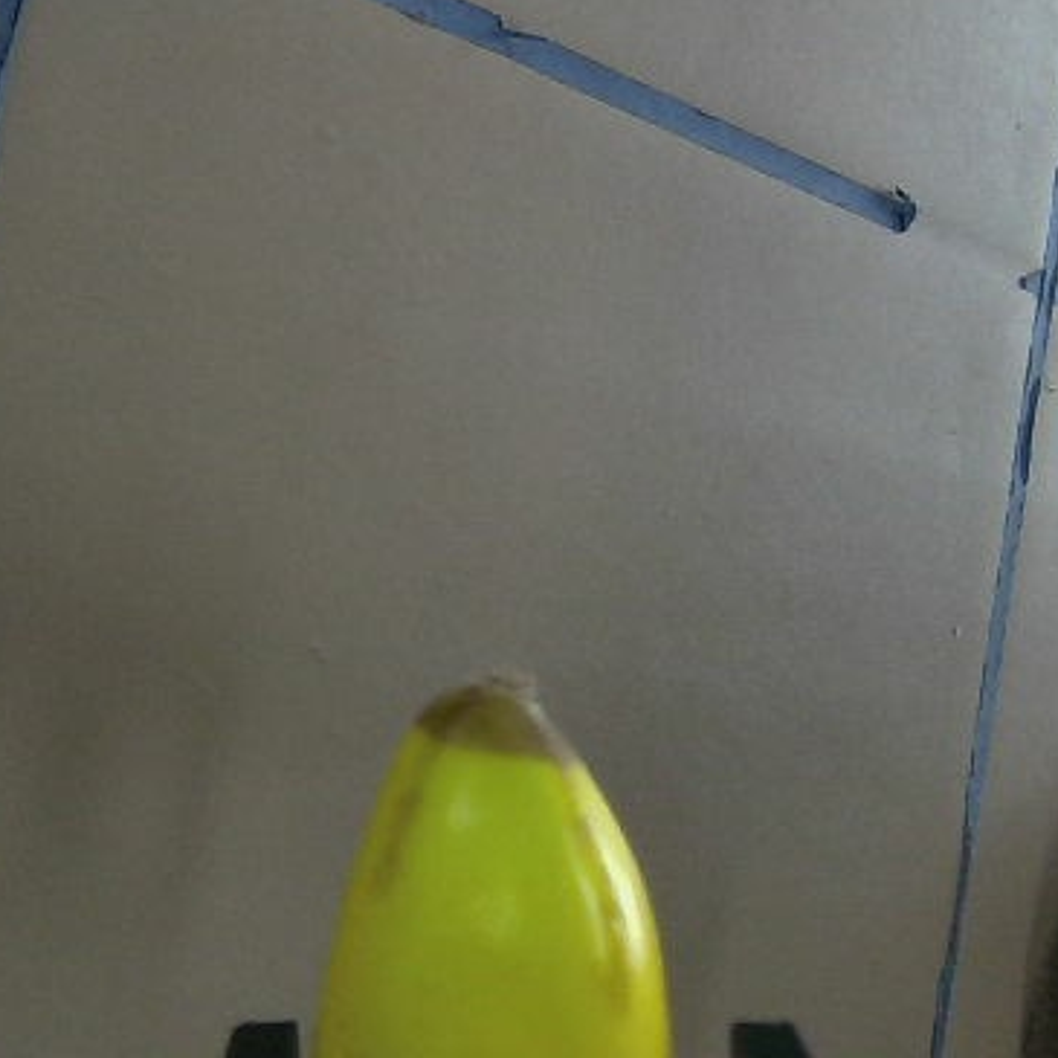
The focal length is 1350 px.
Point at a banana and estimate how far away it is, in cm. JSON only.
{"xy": [497, 926], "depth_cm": 13.7}
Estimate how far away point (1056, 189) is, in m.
0.511
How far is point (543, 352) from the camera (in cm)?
36.7
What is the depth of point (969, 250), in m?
0.479
